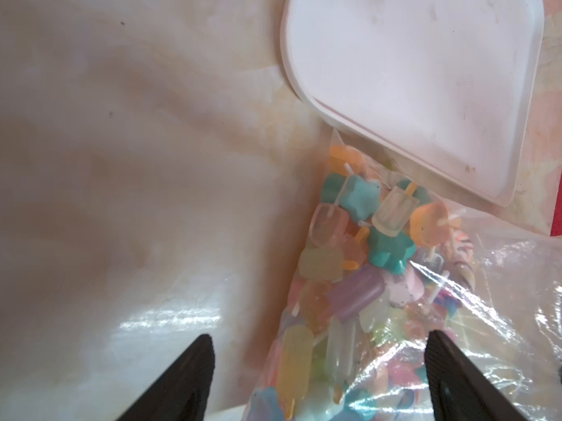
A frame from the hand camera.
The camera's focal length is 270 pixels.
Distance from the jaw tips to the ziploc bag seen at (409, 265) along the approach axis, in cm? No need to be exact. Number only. 5
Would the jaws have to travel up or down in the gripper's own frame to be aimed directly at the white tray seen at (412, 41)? up
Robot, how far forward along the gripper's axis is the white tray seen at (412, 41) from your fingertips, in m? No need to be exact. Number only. 0.18
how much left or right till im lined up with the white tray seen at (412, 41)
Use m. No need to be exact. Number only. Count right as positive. +0.08
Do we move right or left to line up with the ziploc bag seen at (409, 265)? right
